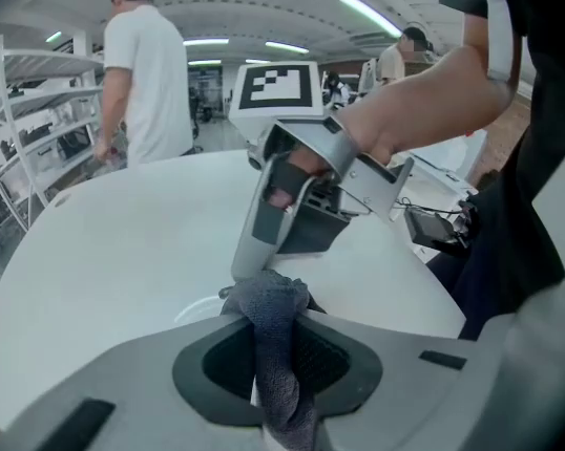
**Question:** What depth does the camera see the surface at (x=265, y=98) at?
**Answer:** Approximately 10.3 cm

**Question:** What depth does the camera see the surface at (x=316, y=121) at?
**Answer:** Approximately 10.5 cm

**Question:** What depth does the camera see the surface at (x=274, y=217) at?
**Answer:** Approximately 11.2 cm

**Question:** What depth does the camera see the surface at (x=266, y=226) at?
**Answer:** Approximately 11.1 cm

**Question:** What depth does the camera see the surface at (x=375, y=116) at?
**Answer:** Approximately 11.3 cm

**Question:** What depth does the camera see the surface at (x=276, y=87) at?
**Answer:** Approximately 10.5 cm

